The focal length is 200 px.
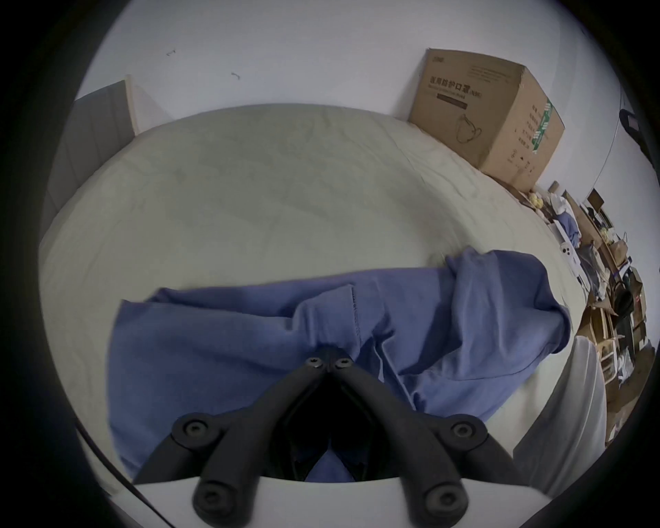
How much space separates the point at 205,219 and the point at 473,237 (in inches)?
14.09

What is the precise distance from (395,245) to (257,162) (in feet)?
0.804

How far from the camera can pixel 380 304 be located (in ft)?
0.488

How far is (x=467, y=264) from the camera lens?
0.554ft

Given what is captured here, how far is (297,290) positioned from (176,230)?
157 mm

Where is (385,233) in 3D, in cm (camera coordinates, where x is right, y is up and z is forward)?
(6.1, 3.4, 20.8)

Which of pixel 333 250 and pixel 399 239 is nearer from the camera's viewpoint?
pixel 333 250

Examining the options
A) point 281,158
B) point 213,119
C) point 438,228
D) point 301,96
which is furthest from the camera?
point 301,96

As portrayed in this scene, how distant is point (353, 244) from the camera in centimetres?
19.1

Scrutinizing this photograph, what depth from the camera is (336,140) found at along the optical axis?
1.227ft

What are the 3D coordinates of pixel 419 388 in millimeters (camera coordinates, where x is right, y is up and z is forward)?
(64, -89, 112)

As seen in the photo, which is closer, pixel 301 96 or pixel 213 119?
pixel 213 119

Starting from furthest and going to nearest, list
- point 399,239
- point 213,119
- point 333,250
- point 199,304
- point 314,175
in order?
point 213,119 → point 314,175 → point 399,239 → point 333,250 → point 199,304

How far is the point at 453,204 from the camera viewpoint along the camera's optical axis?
0.285 meters

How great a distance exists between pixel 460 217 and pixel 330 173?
0.714ft

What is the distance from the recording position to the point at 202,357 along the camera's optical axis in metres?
0.104

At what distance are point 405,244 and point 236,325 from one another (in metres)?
0.180

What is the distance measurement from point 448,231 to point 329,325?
8.40 inches

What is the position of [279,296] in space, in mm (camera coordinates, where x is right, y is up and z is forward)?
(-39, -24, 143)

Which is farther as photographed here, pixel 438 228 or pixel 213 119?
pixel 213 119

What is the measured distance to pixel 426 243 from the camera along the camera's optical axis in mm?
210

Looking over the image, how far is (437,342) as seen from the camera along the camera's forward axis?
142 mm

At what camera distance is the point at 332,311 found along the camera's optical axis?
13.1 centimetres
